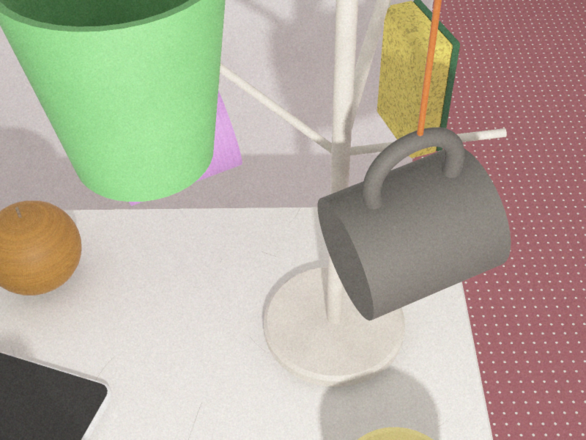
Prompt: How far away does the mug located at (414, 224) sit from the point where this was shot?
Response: around 15.9 inches

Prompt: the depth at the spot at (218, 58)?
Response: around 11.4 inches

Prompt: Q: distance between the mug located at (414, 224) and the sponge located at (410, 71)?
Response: around 9.6 inches

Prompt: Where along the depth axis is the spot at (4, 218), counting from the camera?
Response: around 25.1 inches

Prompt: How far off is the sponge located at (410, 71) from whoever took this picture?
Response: around 24.2 inches

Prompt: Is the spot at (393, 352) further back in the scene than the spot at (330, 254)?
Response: yes

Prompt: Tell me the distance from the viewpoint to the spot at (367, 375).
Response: around 23.7 inches

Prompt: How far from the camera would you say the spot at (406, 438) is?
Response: around 19.5 inches

